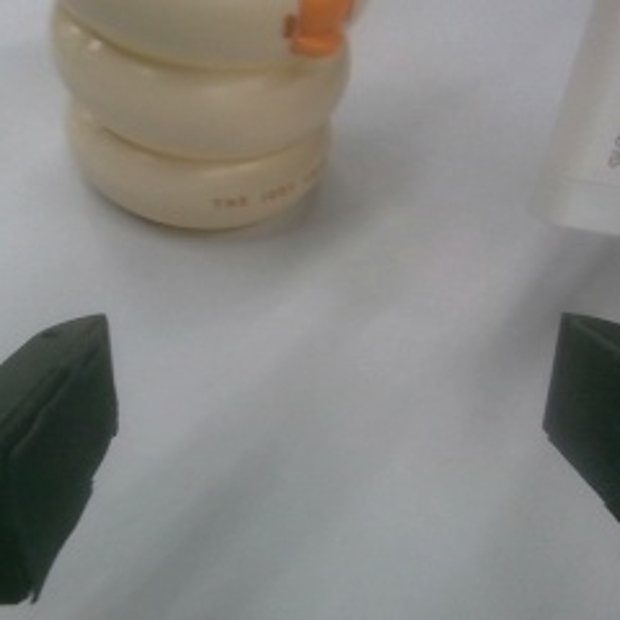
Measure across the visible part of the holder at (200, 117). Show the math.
Actual size ≈ 9.4 cm
Opposite edges: (65, 114), (331, 114)
Size in pixels = 331 − 65 = 266 px
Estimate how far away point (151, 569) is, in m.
0.14
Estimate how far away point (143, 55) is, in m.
0.16
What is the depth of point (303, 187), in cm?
20.9
